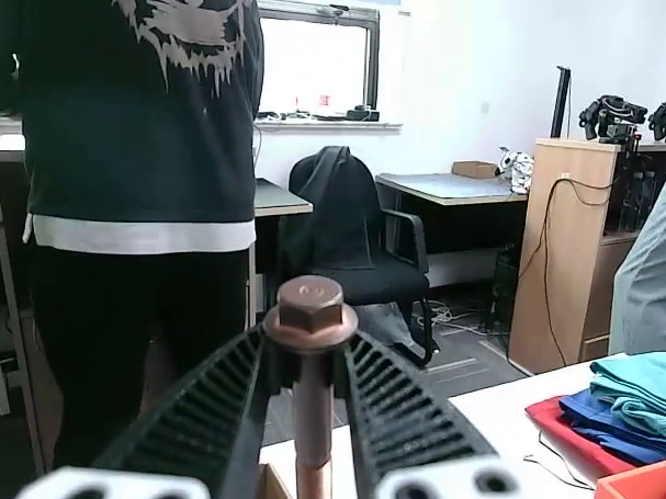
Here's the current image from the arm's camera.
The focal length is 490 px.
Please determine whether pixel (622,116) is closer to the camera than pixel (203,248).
No

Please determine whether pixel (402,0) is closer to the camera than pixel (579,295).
No

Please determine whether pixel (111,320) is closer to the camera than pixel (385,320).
Yes

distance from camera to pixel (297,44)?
It's about 2.32 metres away.

